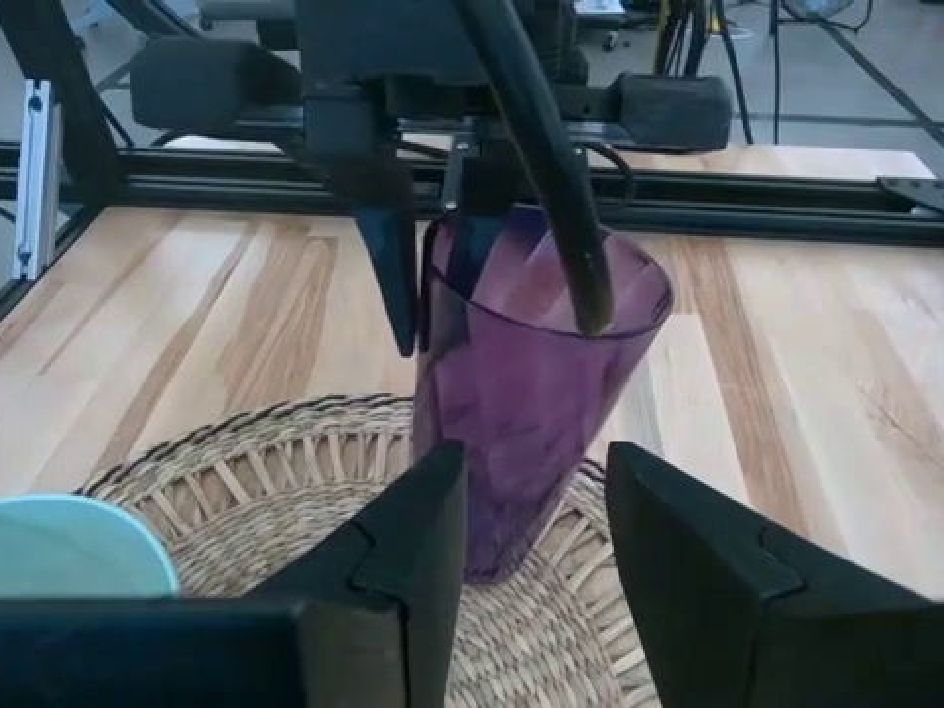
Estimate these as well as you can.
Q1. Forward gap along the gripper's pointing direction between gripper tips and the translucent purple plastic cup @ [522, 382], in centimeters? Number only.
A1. 8.5

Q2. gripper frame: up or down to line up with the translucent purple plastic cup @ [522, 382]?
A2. down

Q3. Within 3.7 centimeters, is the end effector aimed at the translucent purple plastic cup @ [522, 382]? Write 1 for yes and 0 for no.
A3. 1

